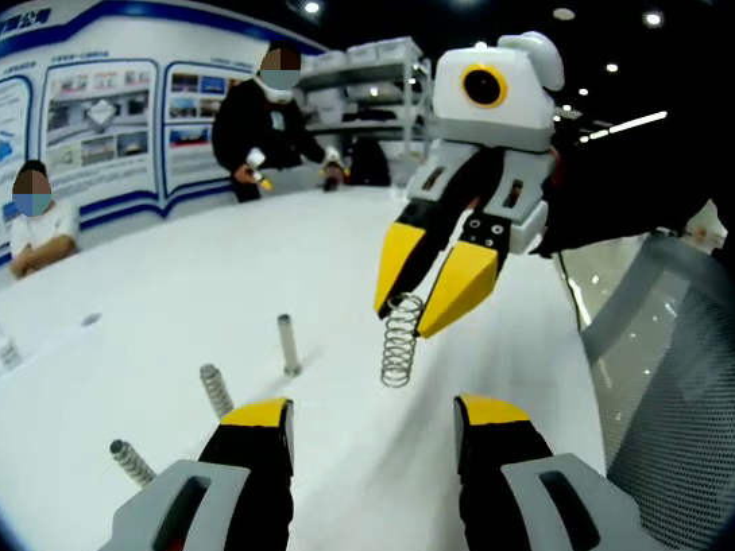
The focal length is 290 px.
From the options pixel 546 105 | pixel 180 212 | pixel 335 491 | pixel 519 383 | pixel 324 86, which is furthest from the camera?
pixel 324 86

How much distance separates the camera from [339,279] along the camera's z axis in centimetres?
42.9

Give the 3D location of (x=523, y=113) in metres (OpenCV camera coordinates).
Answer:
(0.088, -0.090, 0.124)

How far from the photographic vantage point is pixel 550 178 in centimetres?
13.5

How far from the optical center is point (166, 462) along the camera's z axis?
0.132 m

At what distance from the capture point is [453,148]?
0.169m

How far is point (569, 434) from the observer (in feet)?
0.517

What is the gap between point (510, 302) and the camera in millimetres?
360

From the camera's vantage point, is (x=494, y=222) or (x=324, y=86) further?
(x=324, y=86)

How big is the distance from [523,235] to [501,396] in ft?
0.509

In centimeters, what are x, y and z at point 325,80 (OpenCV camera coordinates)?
(-41.6, -192.5, 233.1)

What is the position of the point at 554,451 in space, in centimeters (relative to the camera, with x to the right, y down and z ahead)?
(13.7, 13.2, 14.7)

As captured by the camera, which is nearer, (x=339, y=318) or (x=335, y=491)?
(x=335, y=491)

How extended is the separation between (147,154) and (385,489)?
2.303 m

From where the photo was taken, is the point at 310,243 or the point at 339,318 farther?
the point at 310,243

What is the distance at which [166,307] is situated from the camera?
1.072ft

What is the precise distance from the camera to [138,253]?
0.534m

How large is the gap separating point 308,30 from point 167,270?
11.513 feet

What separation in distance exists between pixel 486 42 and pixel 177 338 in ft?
14.159

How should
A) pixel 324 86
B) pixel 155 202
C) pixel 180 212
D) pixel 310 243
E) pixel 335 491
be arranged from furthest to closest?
1. pixel 324 86
2. pixel 180 212
3. pixel 155 202
4. pixel 310 243
5. pixel 335 491

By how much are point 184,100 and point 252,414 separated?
246.6cm

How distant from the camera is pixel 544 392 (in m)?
0.206

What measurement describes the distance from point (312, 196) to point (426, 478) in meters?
1.298
